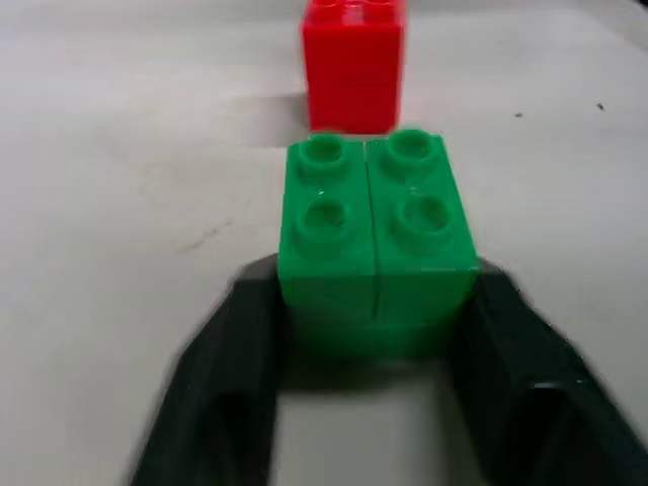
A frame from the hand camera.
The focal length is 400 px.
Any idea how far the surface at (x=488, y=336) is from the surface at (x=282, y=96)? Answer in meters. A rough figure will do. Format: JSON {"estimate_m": 0.12}
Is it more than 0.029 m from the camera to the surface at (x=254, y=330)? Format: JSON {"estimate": true}
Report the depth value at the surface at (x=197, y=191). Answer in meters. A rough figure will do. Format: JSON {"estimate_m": 0.12}
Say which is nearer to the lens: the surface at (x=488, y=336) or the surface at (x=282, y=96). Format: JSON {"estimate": "surface at (x=488, y=336)"}
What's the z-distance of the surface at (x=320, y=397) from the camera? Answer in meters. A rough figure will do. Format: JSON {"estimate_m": 0.08}
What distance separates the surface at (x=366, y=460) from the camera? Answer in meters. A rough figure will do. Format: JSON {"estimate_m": 0.07}
